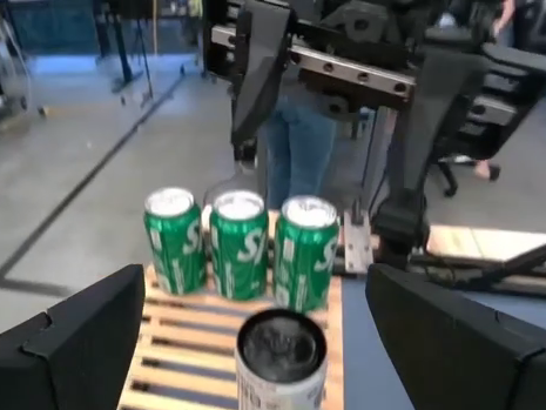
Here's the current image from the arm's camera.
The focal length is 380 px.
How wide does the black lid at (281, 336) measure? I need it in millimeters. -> around 53 millimeters
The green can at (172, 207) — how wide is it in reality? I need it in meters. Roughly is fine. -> around 0.06 meters
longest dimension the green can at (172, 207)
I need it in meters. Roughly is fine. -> around 0.13 meters
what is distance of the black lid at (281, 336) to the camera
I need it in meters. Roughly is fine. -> around 0.23 meters
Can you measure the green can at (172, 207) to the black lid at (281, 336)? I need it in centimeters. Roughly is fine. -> around 22 centimeters
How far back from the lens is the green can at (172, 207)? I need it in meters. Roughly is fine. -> around 0.42 meters
